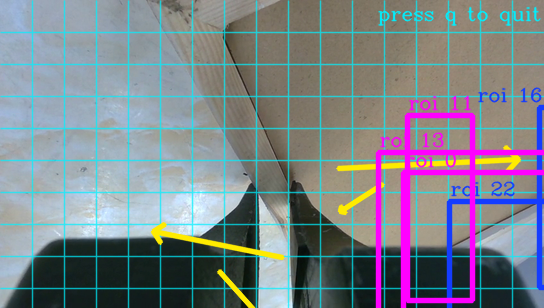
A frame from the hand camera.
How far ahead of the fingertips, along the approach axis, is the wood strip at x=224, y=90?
1.4 centimetres
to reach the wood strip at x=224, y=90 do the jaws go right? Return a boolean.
false
